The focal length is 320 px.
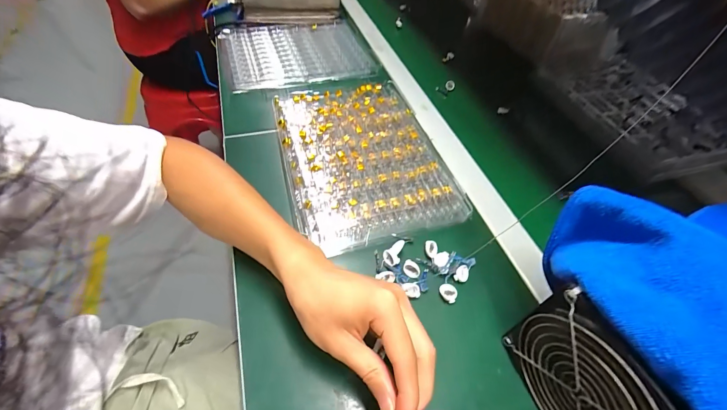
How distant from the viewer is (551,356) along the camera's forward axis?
24.9 centimetres

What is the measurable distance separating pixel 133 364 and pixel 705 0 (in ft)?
2.78

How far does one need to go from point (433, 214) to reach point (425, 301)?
0.10 metres

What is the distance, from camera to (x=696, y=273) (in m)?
0.18

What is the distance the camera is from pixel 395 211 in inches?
14.55

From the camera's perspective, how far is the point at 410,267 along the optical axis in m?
0.34

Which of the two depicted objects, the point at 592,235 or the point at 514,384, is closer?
the point at 592,235

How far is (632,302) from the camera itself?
19.2 cm

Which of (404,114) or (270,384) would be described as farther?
(404,114)

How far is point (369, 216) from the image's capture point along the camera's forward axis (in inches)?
14.39

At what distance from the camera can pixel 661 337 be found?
0.18 meters

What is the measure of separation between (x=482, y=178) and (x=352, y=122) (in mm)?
202

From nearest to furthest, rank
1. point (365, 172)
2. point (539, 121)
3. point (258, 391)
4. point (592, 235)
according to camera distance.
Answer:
point (592, 235)
point (258, 391)
point (365, 172)
point (539, 121)

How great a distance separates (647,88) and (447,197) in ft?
1.66

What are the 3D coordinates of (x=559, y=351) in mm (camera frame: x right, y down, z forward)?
(147, 109, 241)

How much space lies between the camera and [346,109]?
478mm

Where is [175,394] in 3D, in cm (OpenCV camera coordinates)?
(-23.5, 23.5, 40.2)

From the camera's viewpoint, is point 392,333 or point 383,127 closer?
point 392,333

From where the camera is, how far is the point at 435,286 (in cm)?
33.7

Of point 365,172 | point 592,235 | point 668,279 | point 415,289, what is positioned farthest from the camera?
point 365,172

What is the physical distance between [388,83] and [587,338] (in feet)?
1.43

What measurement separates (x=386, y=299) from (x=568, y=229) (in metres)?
0.16

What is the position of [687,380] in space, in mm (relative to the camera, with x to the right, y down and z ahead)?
(168, 91, 167)
